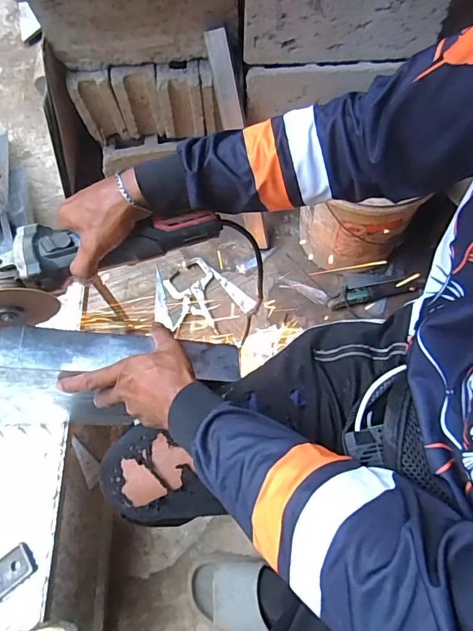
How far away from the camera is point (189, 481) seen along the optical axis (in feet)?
1.570

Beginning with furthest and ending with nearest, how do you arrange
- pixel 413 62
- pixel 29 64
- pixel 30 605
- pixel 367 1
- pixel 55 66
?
pixel 29 64, pixel 55 66, pixel 367 1, pixel 30 605, pixel 413 62

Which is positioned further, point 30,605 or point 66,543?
point 66,543

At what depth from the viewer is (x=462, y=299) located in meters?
0.292

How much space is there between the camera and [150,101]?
0.993m

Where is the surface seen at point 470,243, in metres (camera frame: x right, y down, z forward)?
(0.161, -0.052, 0.292)

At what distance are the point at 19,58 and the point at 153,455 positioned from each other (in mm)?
1708

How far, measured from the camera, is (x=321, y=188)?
0.412 m

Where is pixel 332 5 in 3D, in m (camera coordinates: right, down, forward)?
(0.186, -0.603, 0.771)

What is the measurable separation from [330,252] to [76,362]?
699 millimetres

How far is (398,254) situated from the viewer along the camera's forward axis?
111.0 centimetres

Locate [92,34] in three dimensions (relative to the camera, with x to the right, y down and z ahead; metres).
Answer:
(-0.300, -0.594, 0.845)

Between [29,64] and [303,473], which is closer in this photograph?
[303,473]

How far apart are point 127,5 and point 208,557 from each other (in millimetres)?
1088

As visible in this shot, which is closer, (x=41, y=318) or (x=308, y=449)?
(x=308, y=449)

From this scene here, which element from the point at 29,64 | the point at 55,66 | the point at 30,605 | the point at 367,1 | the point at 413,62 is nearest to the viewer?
the point at 413,62

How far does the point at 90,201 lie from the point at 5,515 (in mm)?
512

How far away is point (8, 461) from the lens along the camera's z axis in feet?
2.314

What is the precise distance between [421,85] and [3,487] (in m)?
0.756

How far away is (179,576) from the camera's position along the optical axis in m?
0.905

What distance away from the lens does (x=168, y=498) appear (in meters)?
0.480

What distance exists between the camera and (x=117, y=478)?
49.4cm

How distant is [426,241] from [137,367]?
890 mm
